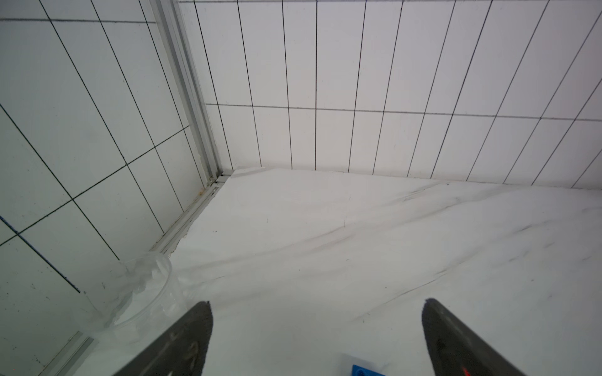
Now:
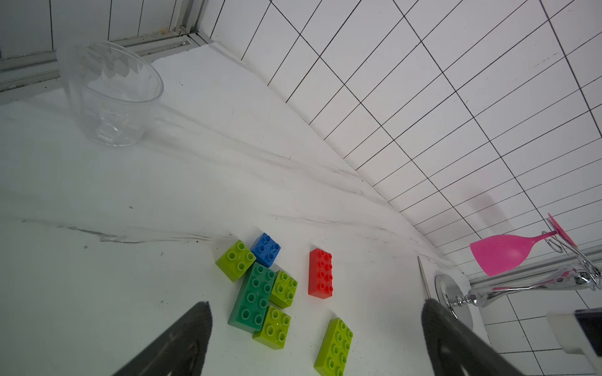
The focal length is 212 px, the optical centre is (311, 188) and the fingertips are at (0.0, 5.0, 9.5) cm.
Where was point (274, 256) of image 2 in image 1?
out of view
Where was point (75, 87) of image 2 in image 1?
[107, 335]
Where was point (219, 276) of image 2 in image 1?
out of view
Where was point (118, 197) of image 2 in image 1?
out of view
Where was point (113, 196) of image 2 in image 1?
out of view
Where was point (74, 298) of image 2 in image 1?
out of view
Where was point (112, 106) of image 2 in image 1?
[143, 318]
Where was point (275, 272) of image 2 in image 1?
out of view
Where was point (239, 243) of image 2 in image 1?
out of view
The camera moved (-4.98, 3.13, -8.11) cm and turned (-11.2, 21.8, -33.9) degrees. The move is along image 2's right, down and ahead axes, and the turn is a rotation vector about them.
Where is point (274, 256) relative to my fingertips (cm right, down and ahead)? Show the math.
Match in image 1: out of view, so can't triangulate
Depth by eye ≈ 28.0 cm
Right of the camera ≈ -4.9 cm
Down from the camera ≈ 8.5 cm
From the fingertips = (right, down, depth) - fingertips = (-4.9, 8.5, 28.0) - (0.0, 5.0, 9.5) = (-4.9, 3.5, 18.5) cm
Is that point where the fingertips would close? no
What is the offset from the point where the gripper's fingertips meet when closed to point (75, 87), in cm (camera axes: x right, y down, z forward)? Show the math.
Match in image 1: (107, 335)
Lens distortion: small
Corrected for the turn = (107, 335) rotated by (11.2, -21.8, 33.9) degrees = (-216, 111)
Shift in x = -216 - 75 = -291 px
Pixels from centre = -216 - 311 = -527 px
Depth = (focal length × move right - pixels from centre × move ahead) / shift = (212 × (-4.98) - (-527) × (-8.11)) / (-291) = (-1055.76 - 4273.97) / (-291) = -5329.73 / (-291) = 18.3 cm
Right of the camera ≈ -20.5 cm
Down from the camera ≈ -8.2 cm
From the fingertips = (right, down, depth) - fingertips = (-20.5, -8.2, 18.3) - (0.0, 5.0, 9.5) = (-20.5, -13.2, 8.8) cm
Is that point where the fingertips would close? no
